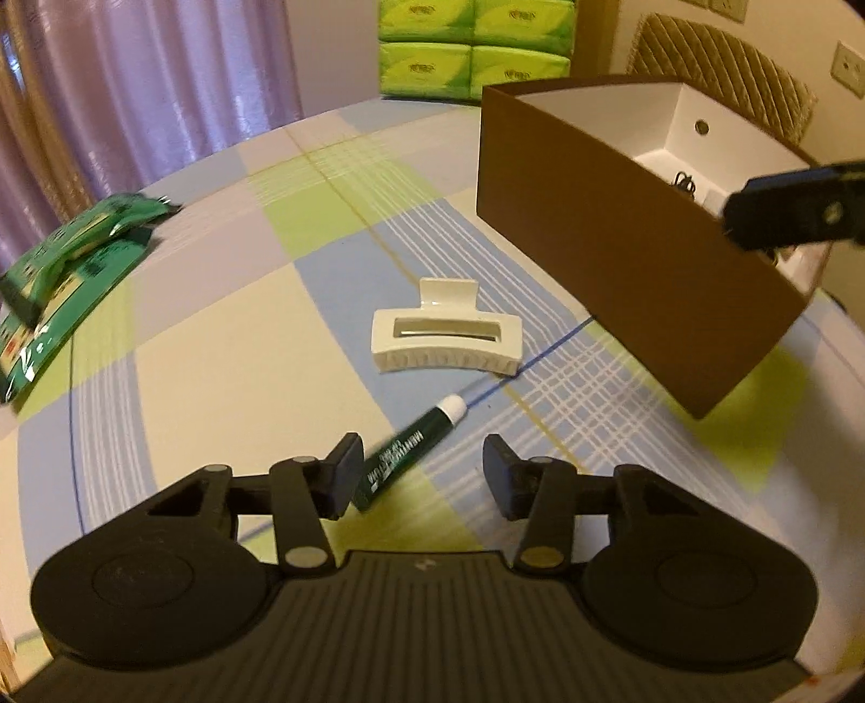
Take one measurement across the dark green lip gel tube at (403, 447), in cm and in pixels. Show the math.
Actual size ≈ 1.8 cm
Opposite edges: (393, 436), (416, 461)
Size in the image = √((416 − 393)² + (461 − 436)²) = 34 px
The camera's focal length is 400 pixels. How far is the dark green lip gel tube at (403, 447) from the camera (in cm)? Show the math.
Depth = focal length × actual size ÷ size in the image = 400 × 1.8 ÷ 34 = 21.2 cm
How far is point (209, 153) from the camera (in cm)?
109.0
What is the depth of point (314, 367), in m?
0.245
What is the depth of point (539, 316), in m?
0.268
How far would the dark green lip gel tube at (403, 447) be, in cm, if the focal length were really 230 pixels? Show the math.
Depth = focal length × actual size ÷ size in the image = 230 × 1.8 ÷ 34 = 12.2 cm
